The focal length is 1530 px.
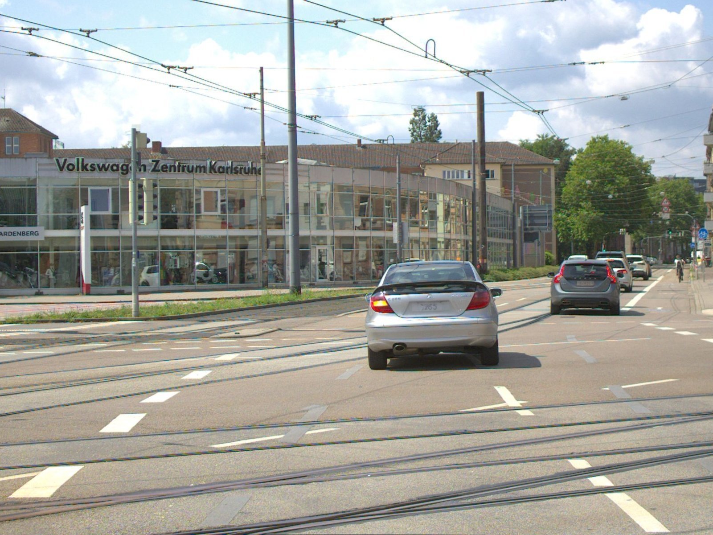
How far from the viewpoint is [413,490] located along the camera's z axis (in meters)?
9.47

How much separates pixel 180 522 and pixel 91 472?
7.23 feet

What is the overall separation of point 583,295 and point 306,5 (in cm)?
1958

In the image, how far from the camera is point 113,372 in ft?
66.1

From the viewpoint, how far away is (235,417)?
13983 mm

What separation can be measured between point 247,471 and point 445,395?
5609mm

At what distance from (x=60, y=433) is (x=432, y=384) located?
5.14 m

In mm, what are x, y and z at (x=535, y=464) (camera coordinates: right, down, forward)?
(1247, 1359, 10643)

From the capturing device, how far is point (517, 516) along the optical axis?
8.50 m

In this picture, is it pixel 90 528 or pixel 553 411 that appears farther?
pixel 553 411

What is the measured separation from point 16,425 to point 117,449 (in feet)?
7.37

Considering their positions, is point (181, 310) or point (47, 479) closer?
point (47, 479)

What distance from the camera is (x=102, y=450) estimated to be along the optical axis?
38.5 feet

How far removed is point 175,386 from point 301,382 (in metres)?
1.51

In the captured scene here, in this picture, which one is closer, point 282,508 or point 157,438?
point 282,508

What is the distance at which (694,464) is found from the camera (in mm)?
10440

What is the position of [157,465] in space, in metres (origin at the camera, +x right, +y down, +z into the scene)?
(-1.39, 1.38, 10.69)

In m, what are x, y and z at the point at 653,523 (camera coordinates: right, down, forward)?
(1.58, 1.36, 8.17)

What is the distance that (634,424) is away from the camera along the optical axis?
13.1 m

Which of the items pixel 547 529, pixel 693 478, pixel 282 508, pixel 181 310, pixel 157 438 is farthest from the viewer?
pixel 181 310

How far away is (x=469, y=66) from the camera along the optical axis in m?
33.0

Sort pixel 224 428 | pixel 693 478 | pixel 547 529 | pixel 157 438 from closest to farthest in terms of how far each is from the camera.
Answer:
pixel 547 529 → pixel 693 478 → pixel 157 438 → pixel 224 428

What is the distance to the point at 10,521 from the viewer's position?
8.57 metres
